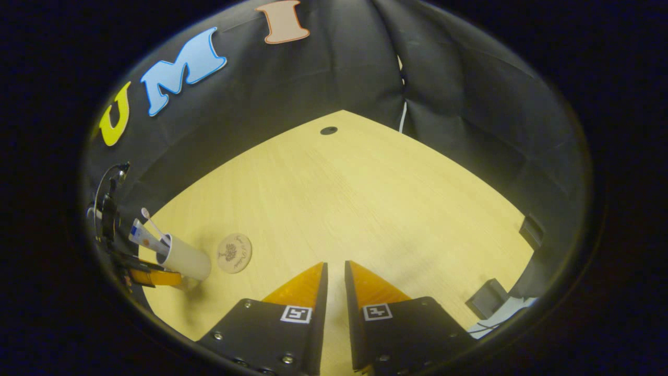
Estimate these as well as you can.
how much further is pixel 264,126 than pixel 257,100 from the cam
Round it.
4 inches
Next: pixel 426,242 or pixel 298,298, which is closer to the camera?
Pixel 298,298
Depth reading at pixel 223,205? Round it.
15 inches
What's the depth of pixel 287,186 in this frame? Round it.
14 inches
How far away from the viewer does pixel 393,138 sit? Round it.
16 inches
